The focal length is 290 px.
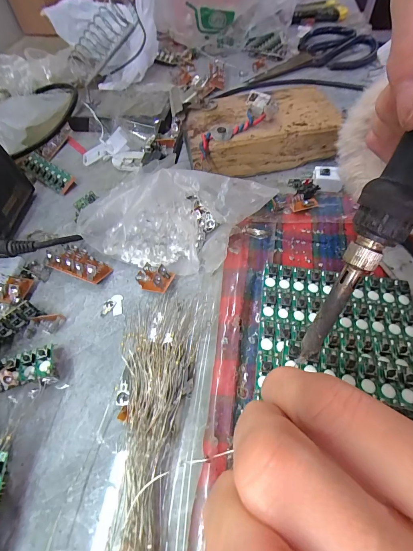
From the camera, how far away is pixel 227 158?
268 mm

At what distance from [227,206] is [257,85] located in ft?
0.91

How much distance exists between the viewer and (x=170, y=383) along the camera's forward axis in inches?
6.73

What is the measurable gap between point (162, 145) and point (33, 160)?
0.13 meters

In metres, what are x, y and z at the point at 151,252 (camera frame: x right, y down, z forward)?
(-0.044, -0.018, 0.236)

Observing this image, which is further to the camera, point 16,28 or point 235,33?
point 16,28

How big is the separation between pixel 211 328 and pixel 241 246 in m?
0.07

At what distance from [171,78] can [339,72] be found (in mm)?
231

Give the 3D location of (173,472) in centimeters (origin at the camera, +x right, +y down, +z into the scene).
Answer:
(-1.8, 10.6, 15.8)

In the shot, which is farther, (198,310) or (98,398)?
(198,310)

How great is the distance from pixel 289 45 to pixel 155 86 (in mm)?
210

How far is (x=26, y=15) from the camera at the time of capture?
527 millimetres

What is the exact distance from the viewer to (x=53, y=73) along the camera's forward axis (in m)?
0.39

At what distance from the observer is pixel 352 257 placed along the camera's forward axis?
0.12 meters

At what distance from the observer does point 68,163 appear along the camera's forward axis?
12.46 inches

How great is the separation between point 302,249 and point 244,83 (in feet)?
0.92

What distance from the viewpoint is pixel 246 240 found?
23.8 cm

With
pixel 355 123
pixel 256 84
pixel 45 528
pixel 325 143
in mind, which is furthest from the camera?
pixel 256 84

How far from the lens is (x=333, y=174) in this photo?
0.843ft

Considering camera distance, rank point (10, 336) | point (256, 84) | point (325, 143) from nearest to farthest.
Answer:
point (10, 336) → point (325, 143) → point (256, 84)

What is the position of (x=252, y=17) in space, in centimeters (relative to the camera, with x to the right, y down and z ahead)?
(6.5, -36.0, 41.2)

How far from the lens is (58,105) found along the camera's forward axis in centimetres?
34.3

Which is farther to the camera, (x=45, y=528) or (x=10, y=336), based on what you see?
(x=10, y=336)
